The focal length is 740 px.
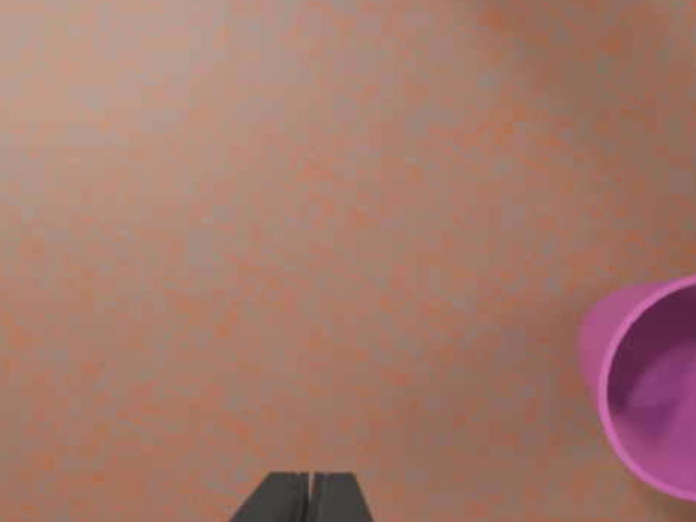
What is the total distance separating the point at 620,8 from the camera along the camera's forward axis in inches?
13.06

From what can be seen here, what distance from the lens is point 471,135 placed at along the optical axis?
33.8cm

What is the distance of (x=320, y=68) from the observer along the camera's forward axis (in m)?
0.338

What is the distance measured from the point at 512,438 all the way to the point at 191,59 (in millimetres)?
232

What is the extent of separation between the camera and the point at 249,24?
0.338m

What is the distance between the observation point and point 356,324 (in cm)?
34.7

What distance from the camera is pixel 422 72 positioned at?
13.26 inches

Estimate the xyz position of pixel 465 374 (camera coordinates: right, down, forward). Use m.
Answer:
(0.056, 0.054, 0.347)

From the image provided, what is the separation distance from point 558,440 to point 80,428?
0.756 ft

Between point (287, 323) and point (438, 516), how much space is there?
0.120 m

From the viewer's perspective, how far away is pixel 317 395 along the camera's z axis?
1.150 feet

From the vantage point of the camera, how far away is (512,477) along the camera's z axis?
13.81 inches

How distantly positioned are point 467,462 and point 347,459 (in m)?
0.058

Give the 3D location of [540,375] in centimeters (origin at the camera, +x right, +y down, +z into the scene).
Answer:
(9.1, 5.4, 34.6)

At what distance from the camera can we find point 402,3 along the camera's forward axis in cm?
33.5

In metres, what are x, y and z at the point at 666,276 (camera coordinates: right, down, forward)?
(0.148, 0.007, 0.341)
